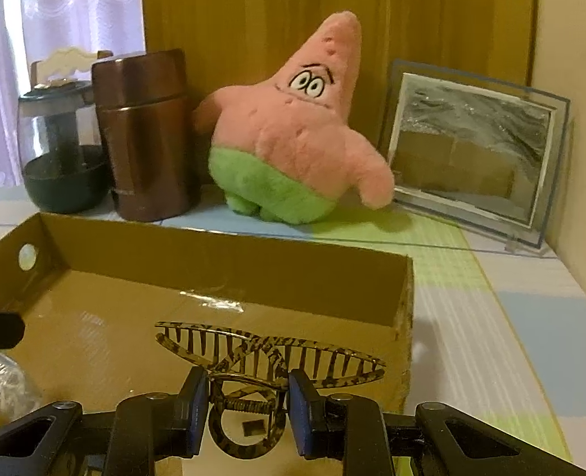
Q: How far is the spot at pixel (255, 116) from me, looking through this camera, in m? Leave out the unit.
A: 0.406
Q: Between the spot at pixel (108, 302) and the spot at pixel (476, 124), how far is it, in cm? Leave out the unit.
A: 42.1
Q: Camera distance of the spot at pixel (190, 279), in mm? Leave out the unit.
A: 338
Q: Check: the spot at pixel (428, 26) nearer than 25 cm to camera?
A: No.
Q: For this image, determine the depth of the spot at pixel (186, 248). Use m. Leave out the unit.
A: 0.324
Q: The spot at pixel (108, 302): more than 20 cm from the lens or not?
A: Yes.
